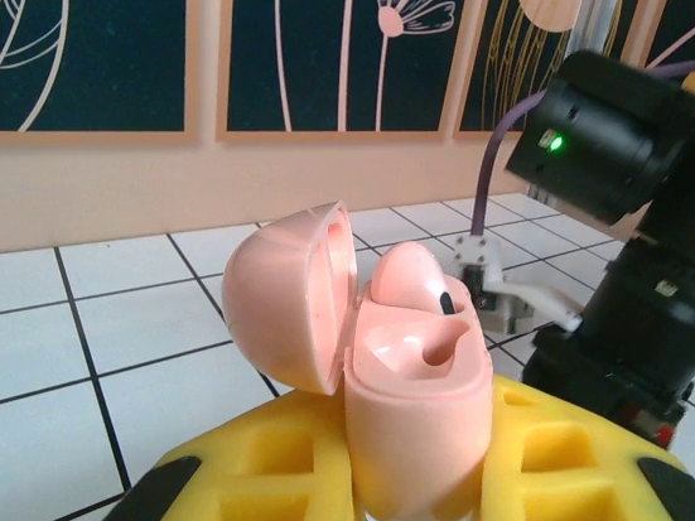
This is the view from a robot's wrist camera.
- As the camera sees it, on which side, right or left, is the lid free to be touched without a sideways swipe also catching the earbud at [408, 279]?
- left
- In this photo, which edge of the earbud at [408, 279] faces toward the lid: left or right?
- left
